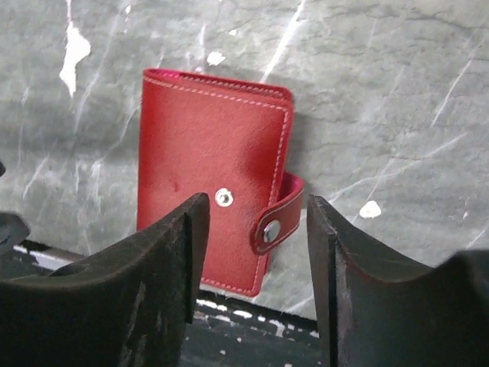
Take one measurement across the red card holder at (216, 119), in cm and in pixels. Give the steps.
Physical size ~ 10.7 cm
Edges: (215, 286), (226, 79)
Apparent size = sqrt((226 - 215)**2 + (286 - 79)**2) = 207 px
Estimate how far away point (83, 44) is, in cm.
19.8
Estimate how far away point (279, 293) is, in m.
0.210
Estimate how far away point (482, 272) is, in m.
0.034
